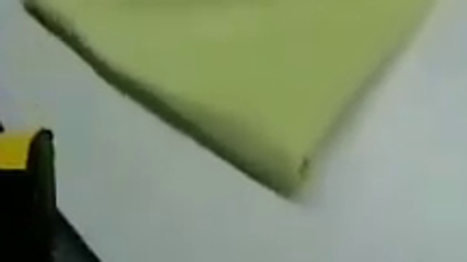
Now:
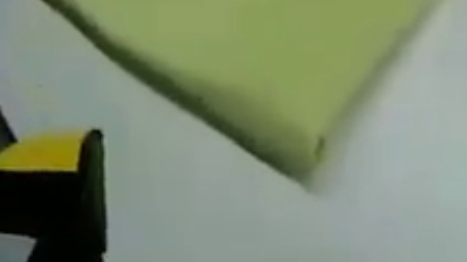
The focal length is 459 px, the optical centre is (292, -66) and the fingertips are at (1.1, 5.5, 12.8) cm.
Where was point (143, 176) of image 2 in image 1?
[141, 190]
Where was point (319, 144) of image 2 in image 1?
[303, 164]
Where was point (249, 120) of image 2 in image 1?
[240, 142]
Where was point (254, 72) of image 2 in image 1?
[243, 98]
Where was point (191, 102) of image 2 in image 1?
[185, 125]
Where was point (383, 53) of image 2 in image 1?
[363, 82]
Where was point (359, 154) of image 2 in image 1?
[341, 174]
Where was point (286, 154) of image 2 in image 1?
[274, 173]
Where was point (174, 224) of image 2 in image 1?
[171, 234]
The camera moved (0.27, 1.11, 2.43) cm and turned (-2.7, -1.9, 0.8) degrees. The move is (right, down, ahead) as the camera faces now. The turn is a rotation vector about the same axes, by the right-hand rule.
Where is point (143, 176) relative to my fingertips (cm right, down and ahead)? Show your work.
Same point in image 1: (141, 190)
Lens distortion: too large to triangulate
Estimated depth ≈ 21.5 cm
Right of the camera ≈ -8.1 cm
Down from the camera ≈ 13.1 cm
From the fingertips = (right, down, depth) − fingertips = (-8.1, 13.1, 21.5) − (1.1, 5.5, 12.8) = (-9.2, 7.6, 8.7) cm
Would the fingertips close on that exact spot? no
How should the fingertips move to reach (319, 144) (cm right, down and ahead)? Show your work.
Same point in image 1: (303, 164)
Lens distortion: too large to triangulate
Estimated depth ≈ 20.8 cm
Right of the camera ≈ 1.3 cm
Down from the camera ≈ 10.3 cm
From the fingertips = (right, down, depth) − fingertips = (1.3, 10.3, 20.8) − (1.1, 5.5, 12.8) = (0.2, 4.8, 8.0) cm
Would the fingertips close on that exact spot? no
